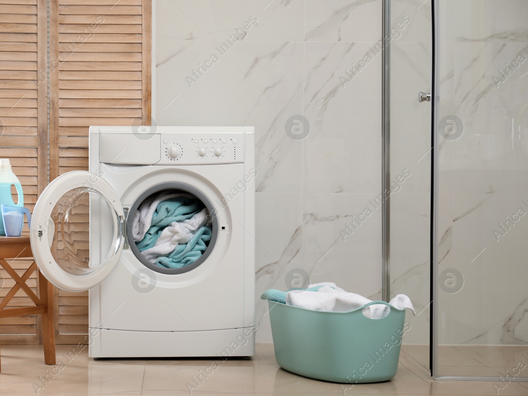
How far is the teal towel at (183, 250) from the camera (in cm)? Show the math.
Edge pixels: (158, 265), (210, 227)
Real size ≈ 26.6 cm
Apparent size = √((210 − 158)² + (265 − 227)²) = 64 px
Focal length ≈ 460 px
Distance from the camera = focal length × real size / apparent size = 460 × 26.6 / 64 = 191.2 cm
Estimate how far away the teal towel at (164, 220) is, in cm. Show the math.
Edge pixels: (137, 248), (201, 201)
Real size ≈ 32.6 cm
Apparent size = √((201 − 137)² + (248 − 201)²) = 79 px
Distance from the camera = focal length × real size / apparent size = 460 × 32.6 / 79 = 189.8 cm
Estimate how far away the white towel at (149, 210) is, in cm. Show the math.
Edge pixels: (134, 240), (193, 195)
Real size ≈ 30.6 cm
Apparent size = √((193 − 134)² + (240 − 195)²) = 74 px
Distance from the camera = focal length × real size / apparent size = 460 × 30.6 / 74 = 190.2 cm
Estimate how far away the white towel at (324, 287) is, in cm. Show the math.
Edge pixels: (307, 288), (341, 288)
Real size ≈ 13.6 cm
Apparent size = 341 − 307 = 34 px
Distance from the camera = focal length × real size / apparent size = 460 × 13.6 / 34 = 184.0 cm
